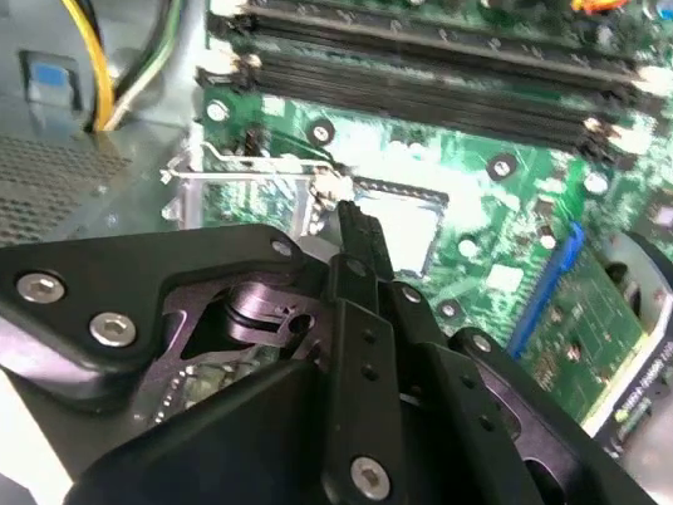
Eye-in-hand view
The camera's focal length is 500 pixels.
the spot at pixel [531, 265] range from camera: 0.23m
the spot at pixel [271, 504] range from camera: 0.06m
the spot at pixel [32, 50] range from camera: 0.21m
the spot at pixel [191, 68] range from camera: 0.21m
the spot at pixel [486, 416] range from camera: 0.09m
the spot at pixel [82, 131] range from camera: 0.20m
